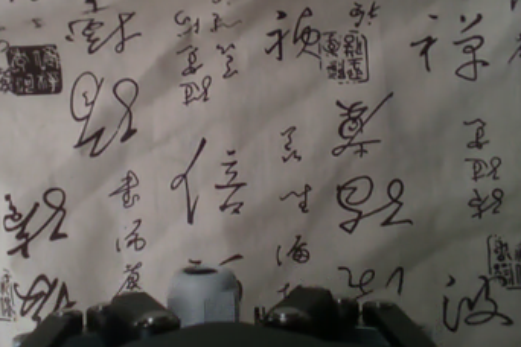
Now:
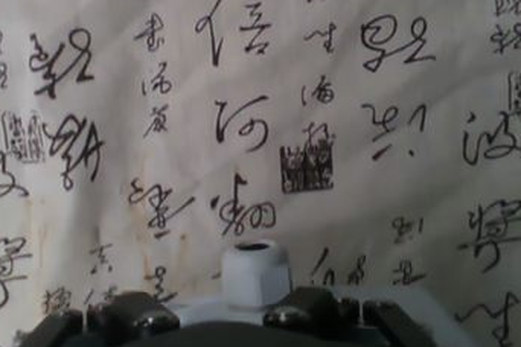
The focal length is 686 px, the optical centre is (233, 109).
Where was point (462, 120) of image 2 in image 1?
[441, 284]
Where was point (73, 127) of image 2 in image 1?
[44, 287]
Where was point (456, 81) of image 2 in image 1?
[434, 244]
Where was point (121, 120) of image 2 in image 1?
[94, 278]
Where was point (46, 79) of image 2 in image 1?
[19, 239]
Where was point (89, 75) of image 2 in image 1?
[62, 233]
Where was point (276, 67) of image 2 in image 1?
[251, 226]
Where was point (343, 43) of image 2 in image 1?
[319, 203]
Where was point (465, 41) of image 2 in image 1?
[442, 205]
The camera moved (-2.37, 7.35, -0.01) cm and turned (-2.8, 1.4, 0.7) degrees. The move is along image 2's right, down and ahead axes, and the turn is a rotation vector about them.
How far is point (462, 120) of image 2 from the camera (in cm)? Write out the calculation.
Same point in image 1: (441, 284)
Lens distortion: small
Corrected for the turn = (441, 284) rotated by (2.8, -1.4, -0.7) degrees = (423, 245)
Parallax in y = 245 − 120 = 125 px
Pixels from centre = 245 − 109 = 136 px
Depth = (focal length × move down − pixels from centre × move ahead) ÷ parallax = (686 × 7.35 − 136 × (-0.01)) ÷ 125 = (5042.1 − (-1.36)) ÷ 125 = 5043.46 ÷ 125 = 40.3 cm
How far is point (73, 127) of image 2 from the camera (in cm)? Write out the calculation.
Same point in image 1: (44, 287)
Lens distortion: small
Corrected for the turn = (44, 287) rotated by (2.8, -1.4, -0.7) degrees = (30, 255)
Parallax in y = 255 − 127 = 128 px
Pixels from centre = 255 − 109 = 146 px
Depth = (focal length × move down − pixels from centre × move ahead) ÷ parallax = (686 × 7.35 − 146 × (-0.01)) ÷ 128 = (5042.1 − (-1.46)) ÷ 128 = 5043.56 ÷ 128 = 39.4 cm
